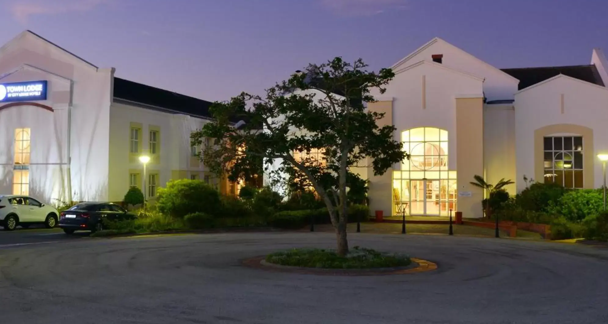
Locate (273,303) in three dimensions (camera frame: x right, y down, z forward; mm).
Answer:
(-484, 2221, 11042)

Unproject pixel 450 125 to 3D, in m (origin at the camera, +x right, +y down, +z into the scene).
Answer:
(7.91, -1.96, 37.79)

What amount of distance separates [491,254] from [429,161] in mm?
19126

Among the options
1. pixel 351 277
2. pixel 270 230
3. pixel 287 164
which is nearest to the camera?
pixel 351 277

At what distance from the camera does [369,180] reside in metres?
37.0

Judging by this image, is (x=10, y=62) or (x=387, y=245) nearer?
(x=387, y=245)

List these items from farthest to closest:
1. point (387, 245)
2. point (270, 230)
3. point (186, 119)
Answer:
point (186, 119), point (270, 230), point (387, 245)

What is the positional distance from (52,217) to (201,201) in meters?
7.11

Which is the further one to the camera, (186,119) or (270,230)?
(186,119)

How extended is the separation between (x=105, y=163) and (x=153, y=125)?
213 inches

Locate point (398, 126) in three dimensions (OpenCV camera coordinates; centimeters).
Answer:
(515, -194, 3826)

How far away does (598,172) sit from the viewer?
36.9 m

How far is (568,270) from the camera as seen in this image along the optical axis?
623 inches

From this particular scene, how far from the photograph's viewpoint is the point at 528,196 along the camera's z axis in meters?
35.0

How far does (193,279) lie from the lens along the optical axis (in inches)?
531

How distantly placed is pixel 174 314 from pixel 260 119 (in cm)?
721

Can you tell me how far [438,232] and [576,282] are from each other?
16274mm

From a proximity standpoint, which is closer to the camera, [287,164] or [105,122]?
[287,164]

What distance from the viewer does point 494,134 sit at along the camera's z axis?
39.0m

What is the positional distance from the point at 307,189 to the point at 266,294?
1731 cm

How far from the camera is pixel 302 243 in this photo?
2285cm

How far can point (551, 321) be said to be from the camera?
32.4ft

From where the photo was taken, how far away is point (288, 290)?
12.3m
